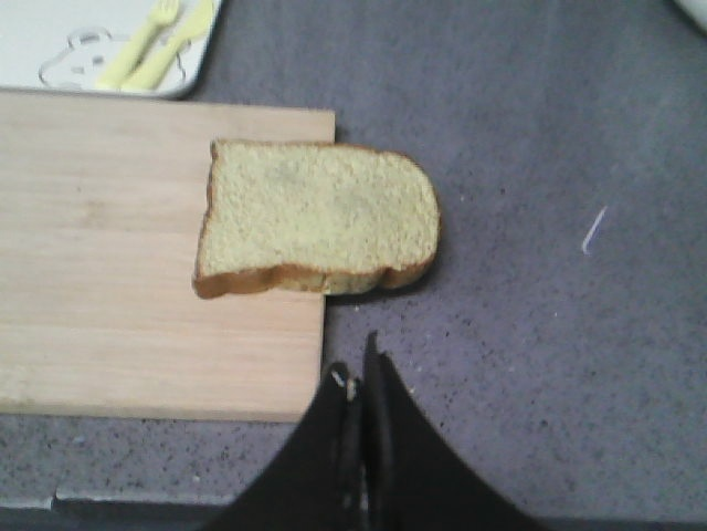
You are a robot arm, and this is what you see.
The camera depth at the plain bread slice at (314, 219) is thirty-two centimetres.
Pixel (376, 135) appears at a camera distance of forty-two centimetres.
The distance of pixel (376, 135) from the plain bread slice at (314, 219) is about thirteen centimetres.
Between pixel (93, 284) and pixel (274, 59), the object deeper in the scene is pixel (274, 59).
Seen from the camera, pixel (408, 347) lies at a depth of thirty-one centimetres.
Checking pixel (328, 60) against pixel (470, 178), the farther from the camera turns out to be pixel (328, 60).
Pixel (535, 197) has a depth from the camera of thirty-nine centimetres.
Between pixel (328, 60) and pixel (535, 197), the distance is twenty-two centimetres.
